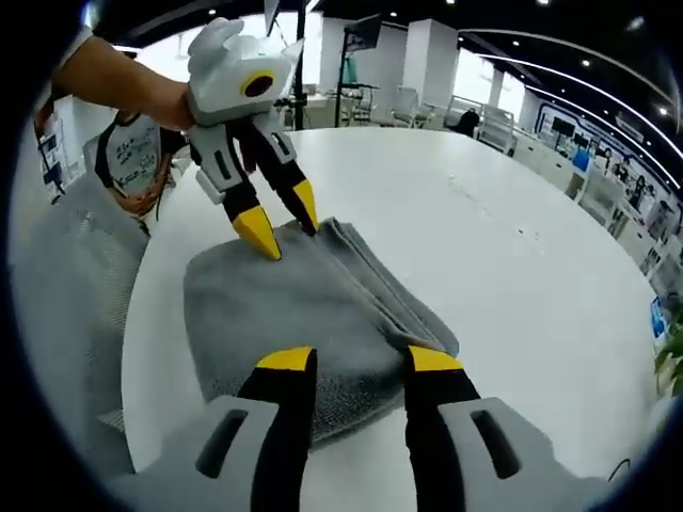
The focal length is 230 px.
The image puts the towel at (288,315) at a depth of 0.154 m.
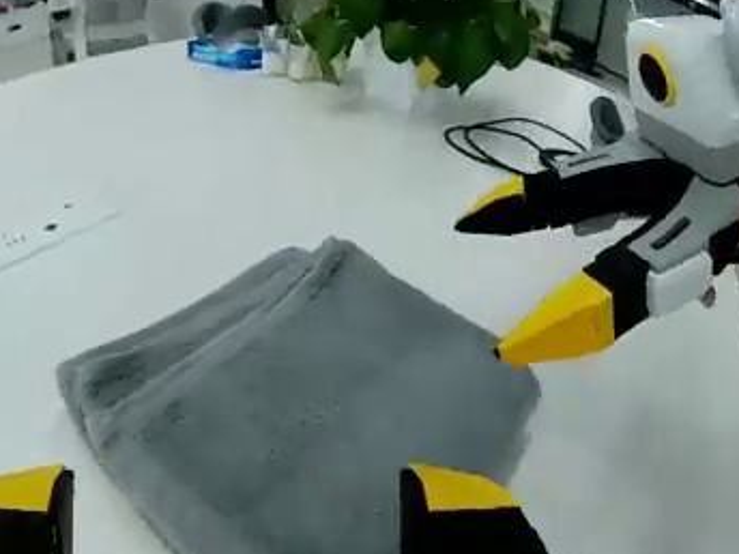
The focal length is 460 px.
The image puts the grey towel at (303,409) at a depth of 0.192 m.
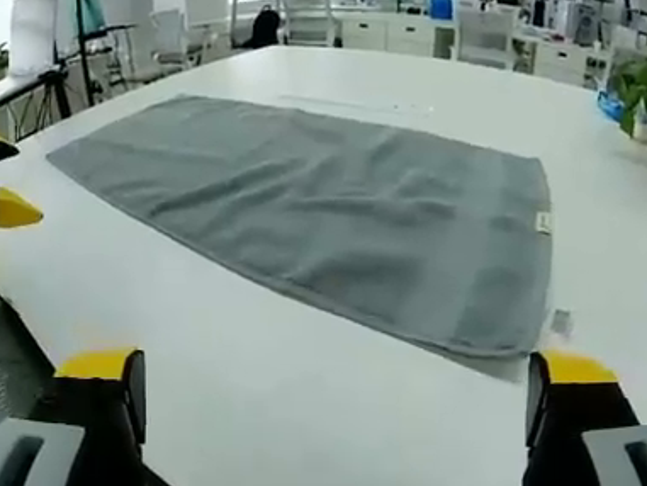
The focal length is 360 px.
The image puts the towel at (325,208) at a depth of 0.344 m.
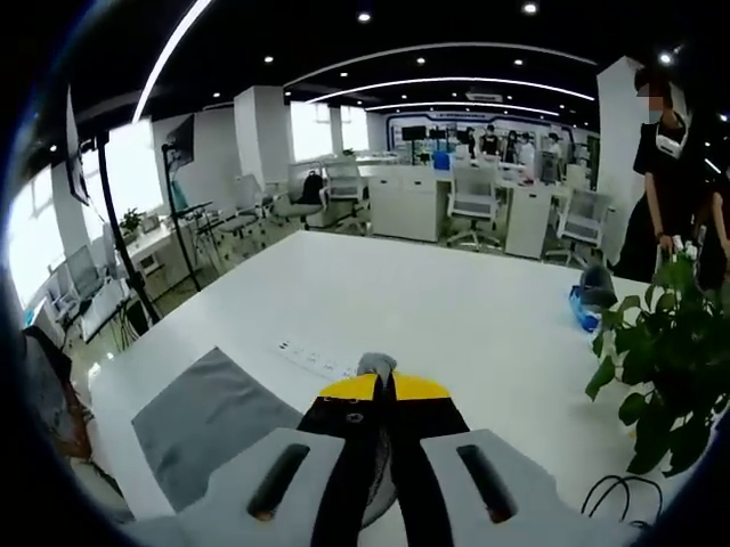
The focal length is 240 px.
The image puts point (253,364) at a depth of 0.440 m.
